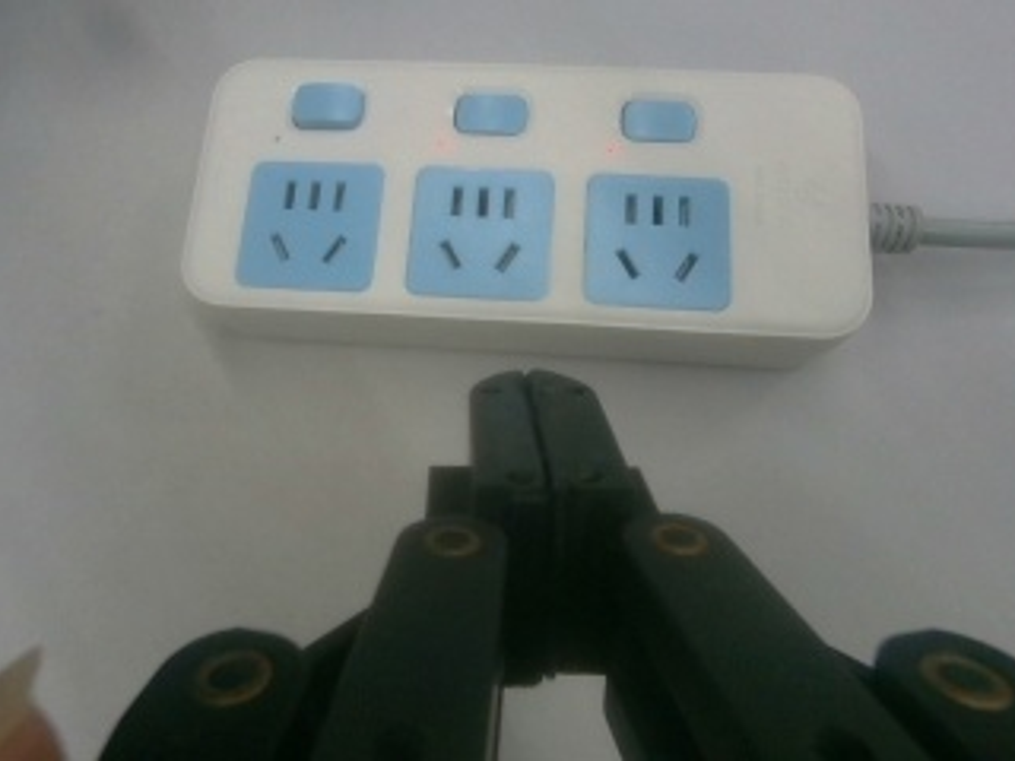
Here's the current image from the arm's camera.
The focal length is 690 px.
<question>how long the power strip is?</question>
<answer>0.163m</answer>
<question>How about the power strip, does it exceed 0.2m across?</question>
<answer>no</answer>
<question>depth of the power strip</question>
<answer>0.166m</answer>
